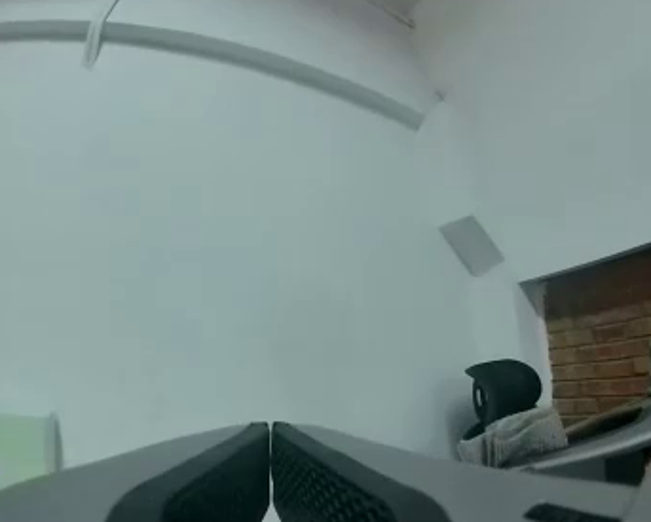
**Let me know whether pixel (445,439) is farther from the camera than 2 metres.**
Nope.

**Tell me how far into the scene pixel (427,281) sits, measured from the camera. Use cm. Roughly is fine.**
102 centimetres, roughly.

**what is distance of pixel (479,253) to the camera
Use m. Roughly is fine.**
Close to 1.09 metres.

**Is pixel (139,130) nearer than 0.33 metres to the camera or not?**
Nope.

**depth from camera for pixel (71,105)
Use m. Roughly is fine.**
The depth is 0.55 metres.

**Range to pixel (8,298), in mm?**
376 millimetres from the camera.

